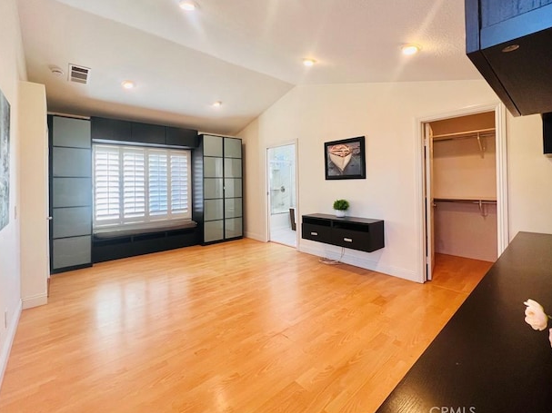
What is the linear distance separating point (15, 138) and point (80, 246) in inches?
84.0

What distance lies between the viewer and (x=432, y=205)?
3.72m

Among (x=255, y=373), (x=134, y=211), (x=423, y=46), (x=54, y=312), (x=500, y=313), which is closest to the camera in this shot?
(x=500, y=313)

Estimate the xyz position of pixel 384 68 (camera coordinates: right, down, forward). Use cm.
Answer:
(119, -153, 296)

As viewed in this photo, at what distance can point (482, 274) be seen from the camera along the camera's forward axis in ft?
11.9

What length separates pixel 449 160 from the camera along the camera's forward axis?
447cm

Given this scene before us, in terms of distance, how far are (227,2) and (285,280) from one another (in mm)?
3026

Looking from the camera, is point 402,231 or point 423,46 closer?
point 423,46

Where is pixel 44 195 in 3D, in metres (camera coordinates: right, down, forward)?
(-2.52, -0.12, 2.91)

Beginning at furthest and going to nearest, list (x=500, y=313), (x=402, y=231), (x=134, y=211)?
1. (x=134, y=211)
2. (x=402, y=231)
3. (x=500, y=313)

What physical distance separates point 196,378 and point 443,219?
14.8ft

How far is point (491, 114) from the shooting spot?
13.0ft

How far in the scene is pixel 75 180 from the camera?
403 cm

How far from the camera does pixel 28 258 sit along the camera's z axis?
9.27ft

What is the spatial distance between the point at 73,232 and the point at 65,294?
1.24 metres

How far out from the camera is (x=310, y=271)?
12.7ft

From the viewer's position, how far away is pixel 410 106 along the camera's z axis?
3387mm

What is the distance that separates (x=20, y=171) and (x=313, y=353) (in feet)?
10.9

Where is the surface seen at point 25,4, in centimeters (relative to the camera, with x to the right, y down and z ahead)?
(-233, -188, 246)

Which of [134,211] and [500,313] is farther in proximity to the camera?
[134,211]

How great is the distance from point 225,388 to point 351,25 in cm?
270

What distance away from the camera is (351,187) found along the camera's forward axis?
13.4 ft

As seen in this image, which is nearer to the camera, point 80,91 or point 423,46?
point 423,46
